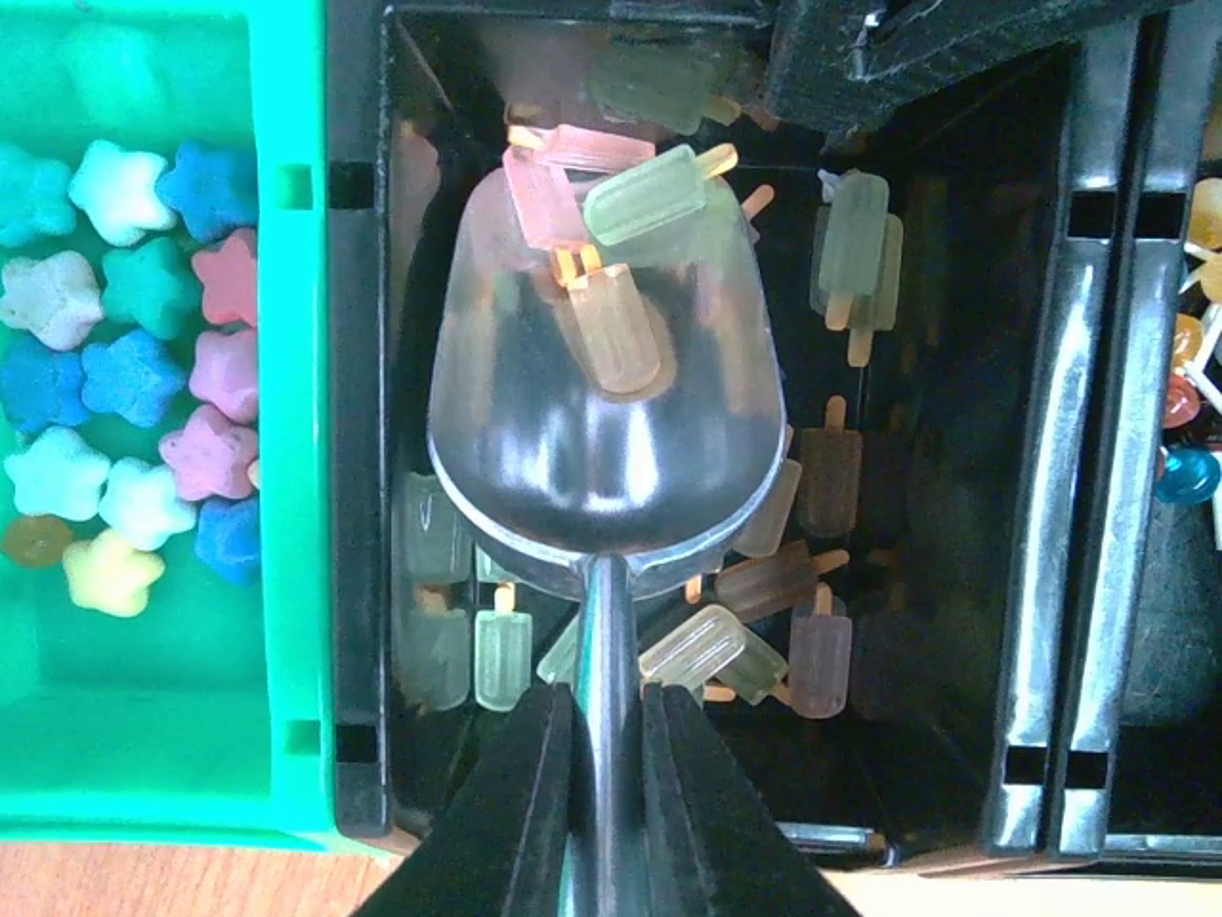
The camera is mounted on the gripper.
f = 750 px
Query: If the right half of the photo were blacked out, could you still see the part of the green bin near (293, 478)?
Result: yes
Query: If a curtain were drawn across the photo starting from the right edge, would the black tray near (1058, 478) be hidden before the centre is?
Result: yes
